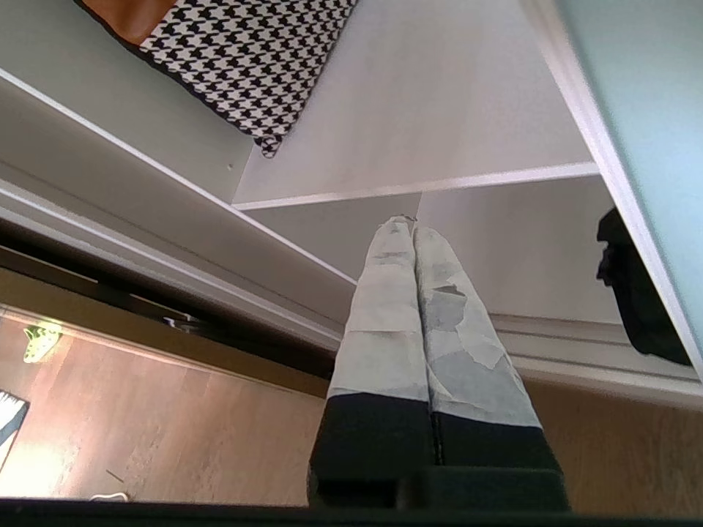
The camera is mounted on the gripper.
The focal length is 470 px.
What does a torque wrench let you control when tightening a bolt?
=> It lets you control how much turning force is applied to the bolt.
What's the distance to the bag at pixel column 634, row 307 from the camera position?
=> 67.8 centimeters
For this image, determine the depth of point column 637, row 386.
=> 70.6 centimeters
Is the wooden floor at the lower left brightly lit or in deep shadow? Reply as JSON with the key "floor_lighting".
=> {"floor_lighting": "brightly lit"}
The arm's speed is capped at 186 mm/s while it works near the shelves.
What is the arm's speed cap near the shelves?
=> 186 mm/s
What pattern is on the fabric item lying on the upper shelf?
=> It has a black and white houndstooth pattern.
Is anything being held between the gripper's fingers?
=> No, the fingers are closed together with no visible object between them.
